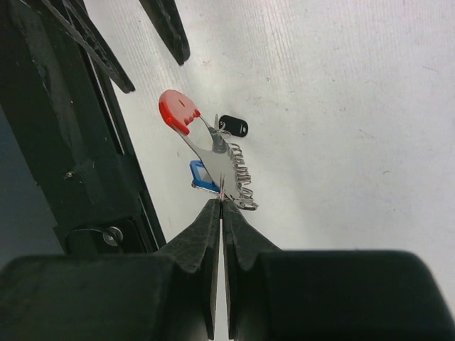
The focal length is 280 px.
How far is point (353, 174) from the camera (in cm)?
36.2
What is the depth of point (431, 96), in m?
0.331
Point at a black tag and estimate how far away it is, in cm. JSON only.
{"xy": [236, 126], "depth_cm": 35.5}
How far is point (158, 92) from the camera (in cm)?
35.5
